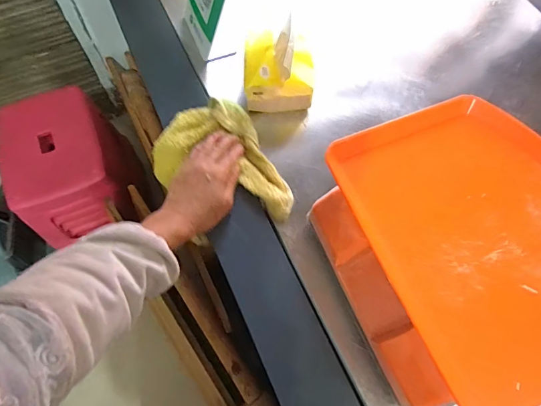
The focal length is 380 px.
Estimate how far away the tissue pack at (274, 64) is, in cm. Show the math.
Endpoints: (288, 15), (288, 111)
Actual span ≈ 13.5 cm
Apparent span = 111 - 15 = 96 px
Distance = focal length * actual span / apparent span = 380 * 13.5 / 96 = 53.4 cm
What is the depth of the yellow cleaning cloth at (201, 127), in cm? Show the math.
Endpoints: (152, 150), (292, 193)
Actual span ≈ 19.6 cm
Apparent span = sqrt((292 - 152)^2 + (193 - 150)^2) = 146 px
Distance = focal length * actual span / apparent span = 380 * 19.6 / 146 = 51.0 cm
